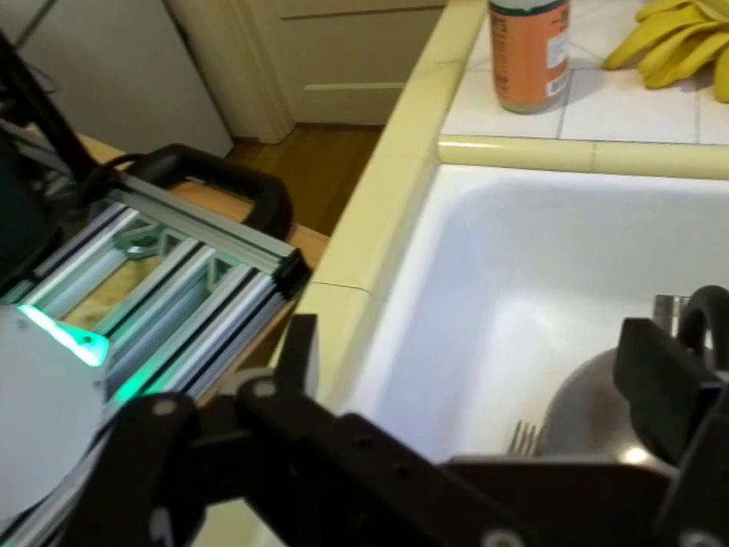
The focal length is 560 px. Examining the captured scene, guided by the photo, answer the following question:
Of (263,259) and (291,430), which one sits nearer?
(291,430)

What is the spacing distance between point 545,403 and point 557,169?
0.713 ft

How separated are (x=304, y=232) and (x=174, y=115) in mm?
1542

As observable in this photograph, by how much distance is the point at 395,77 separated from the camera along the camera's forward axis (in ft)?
6.200

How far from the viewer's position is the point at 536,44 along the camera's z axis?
46.4 cm

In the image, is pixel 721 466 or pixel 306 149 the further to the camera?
pixel 306 149

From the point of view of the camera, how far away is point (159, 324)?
46.3 centimetres

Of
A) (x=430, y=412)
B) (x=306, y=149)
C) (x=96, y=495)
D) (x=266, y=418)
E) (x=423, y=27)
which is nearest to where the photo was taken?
(x=96, y=495)

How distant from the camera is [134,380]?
1.410ft

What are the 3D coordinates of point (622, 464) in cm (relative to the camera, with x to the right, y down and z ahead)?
(4.5, 3.3, 9.7)

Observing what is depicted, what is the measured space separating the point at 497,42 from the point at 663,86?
158mm

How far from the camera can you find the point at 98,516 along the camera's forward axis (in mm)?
81

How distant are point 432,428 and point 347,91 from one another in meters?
1.721

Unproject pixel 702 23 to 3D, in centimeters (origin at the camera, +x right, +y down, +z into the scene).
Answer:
(28.8, -21.3, 47.8)

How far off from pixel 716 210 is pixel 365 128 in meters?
1.720

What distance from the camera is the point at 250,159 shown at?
2.107m

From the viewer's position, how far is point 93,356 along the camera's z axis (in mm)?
436

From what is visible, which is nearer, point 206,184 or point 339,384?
point 339,384

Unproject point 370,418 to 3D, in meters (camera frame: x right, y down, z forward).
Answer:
(0.004, 0.099, 0.382)

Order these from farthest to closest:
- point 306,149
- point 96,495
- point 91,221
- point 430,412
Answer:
1. point 306,149
2. point 91,221
3. point 430,412
4. point 96,495

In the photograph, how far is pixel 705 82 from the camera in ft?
1.613

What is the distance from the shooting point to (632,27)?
0.568 m

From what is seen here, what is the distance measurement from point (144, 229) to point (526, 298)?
394 millimetres
